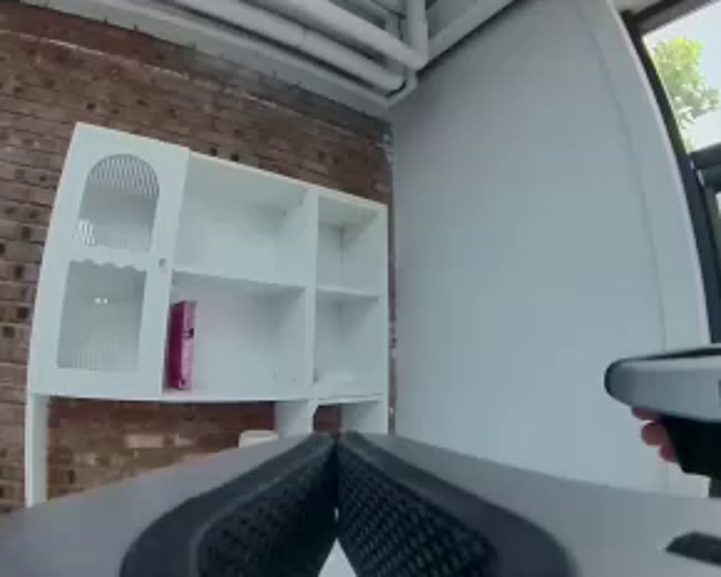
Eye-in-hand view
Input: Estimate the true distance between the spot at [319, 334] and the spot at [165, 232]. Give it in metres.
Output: Around 0.675 m
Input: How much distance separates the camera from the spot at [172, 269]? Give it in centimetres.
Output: Around 85.3 cm
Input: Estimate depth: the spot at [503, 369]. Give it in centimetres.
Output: Around 124.8 cm
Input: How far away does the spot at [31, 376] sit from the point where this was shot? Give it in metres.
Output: Around 0.632 m
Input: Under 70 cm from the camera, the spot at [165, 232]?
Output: No
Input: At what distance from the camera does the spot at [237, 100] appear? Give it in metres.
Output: Around 1.355 m
